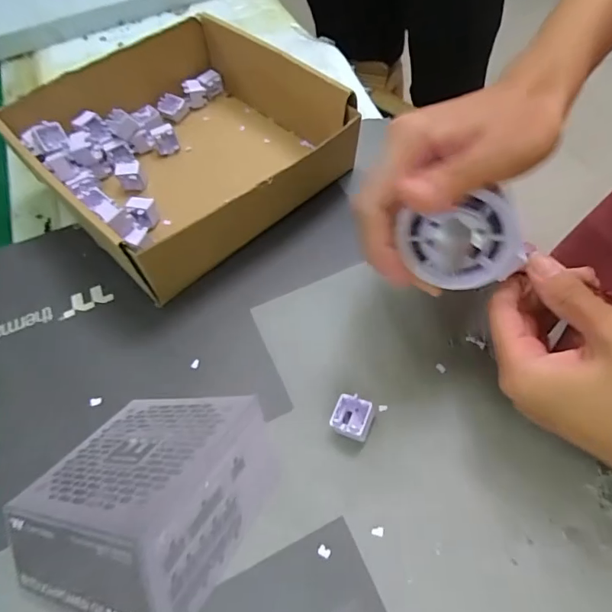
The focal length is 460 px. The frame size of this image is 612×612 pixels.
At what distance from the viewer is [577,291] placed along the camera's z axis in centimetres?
21.8

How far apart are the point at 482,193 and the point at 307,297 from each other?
15.1 centimetres

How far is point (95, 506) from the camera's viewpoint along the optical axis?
26.0cm

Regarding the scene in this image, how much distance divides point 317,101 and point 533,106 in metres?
0.193

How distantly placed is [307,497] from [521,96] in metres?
0.235

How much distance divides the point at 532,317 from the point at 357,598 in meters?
0.168

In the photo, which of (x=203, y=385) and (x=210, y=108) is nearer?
(x=203, y=385)

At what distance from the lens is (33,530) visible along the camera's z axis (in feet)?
0.840

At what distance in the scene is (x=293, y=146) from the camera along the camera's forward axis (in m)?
0.409

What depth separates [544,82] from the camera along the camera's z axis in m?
0.215

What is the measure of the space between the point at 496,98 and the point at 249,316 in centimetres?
19.9

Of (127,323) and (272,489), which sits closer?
(272,489)

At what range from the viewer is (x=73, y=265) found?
13.90 inches

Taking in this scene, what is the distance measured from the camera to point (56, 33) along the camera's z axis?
0.528m

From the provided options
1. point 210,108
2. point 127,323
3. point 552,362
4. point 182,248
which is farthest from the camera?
point 210,108

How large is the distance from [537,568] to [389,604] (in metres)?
0.074

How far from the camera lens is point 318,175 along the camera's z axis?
33.6 cm

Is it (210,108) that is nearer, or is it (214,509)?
(214,509)

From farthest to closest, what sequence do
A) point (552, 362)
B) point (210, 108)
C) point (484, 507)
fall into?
1. point (210, 108)
2. point (484, 507)
3. point (552, 362)

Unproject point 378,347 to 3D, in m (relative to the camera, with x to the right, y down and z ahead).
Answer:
(0.048, 0.026, 0.297)

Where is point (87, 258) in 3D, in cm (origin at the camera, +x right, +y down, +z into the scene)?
(-16.5, -3.7, 35.4)

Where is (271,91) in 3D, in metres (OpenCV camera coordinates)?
(-0.031, -0.194, 0.401)

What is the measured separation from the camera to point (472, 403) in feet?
0.891
